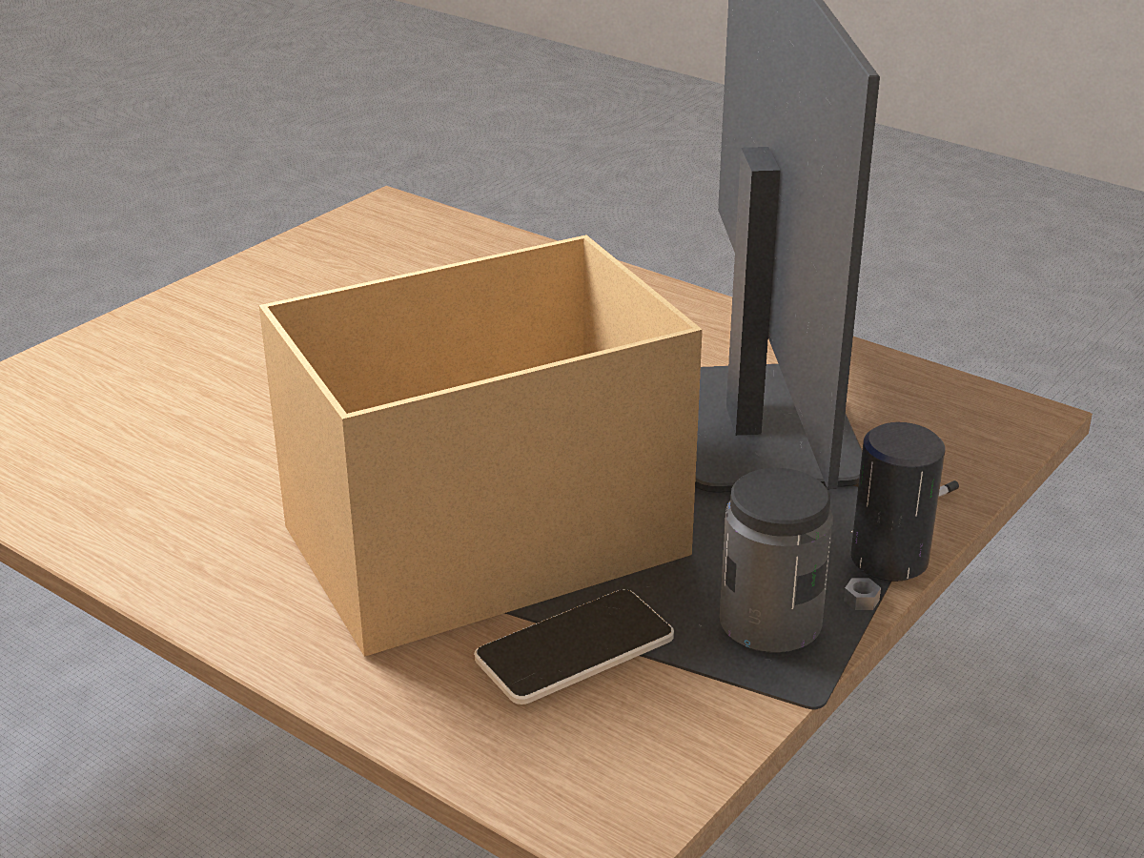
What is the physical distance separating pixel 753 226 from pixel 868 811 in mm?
1015

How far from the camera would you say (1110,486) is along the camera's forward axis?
9.053ft

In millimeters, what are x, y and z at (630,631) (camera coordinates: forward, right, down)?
(1255, 47, 162)

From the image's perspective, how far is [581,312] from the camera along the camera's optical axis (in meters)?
1.425

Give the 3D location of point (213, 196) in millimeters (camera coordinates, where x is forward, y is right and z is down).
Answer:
(3858, -881, -570)

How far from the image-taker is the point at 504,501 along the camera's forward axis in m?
1.233

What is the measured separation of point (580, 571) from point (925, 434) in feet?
1.005

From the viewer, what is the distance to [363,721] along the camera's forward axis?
1183 millimetres

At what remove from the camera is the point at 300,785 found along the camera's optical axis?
214.2 centimetres

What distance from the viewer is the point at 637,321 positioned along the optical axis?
4.369ft

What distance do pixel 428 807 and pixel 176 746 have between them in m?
1.180

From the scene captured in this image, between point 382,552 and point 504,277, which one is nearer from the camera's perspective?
point 382,552

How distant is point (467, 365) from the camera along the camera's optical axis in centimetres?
139.6

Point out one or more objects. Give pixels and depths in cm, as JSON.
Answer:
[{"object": "monitor", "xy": [789, 244], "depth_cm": 134.5}, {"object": "nut", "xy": [862, 594], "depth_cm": 128.7}]

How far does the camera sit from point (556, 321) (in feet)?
4.650

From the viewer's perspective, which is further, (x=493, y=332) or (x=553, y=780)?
(x=493, y=332)

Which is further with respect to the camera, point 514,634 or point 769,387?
point 769,387

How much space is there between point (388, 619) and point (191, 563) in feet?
0.722
